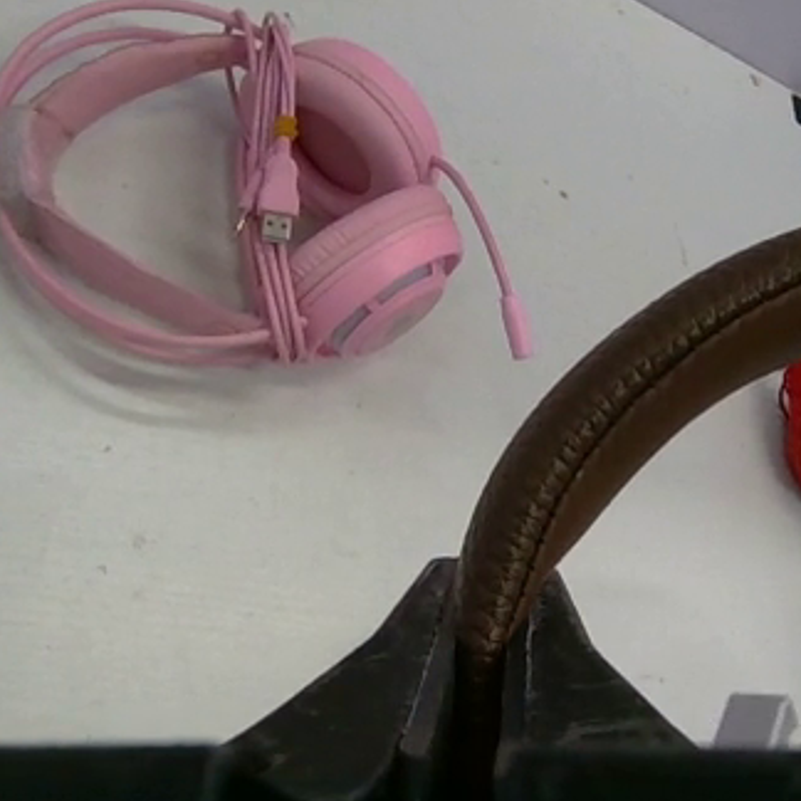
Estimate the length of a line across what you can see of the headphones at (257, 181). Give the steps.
Real span ≈ 16.2 cm
Opposite edges: (257, 23), (257, 357)
Apparent span = 357 − 23 = 334 px
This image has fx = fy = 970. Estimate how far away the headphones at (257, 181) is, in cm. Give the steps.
Distance from the camera = focal length × real span ÷ apparent span = 970 × 16.2 ÷ 334 = 47.0 cm
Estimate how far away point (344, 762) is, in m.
0.074
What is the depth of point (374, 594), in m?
0.496
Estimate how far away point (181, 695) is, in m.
0.428
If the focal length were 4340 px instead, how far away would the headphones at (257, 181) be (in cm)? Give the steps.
Distance from the camera = focal length × real span ÷ apparent span = 4340 × 16.2 ÷ 334 = 210.5 cm
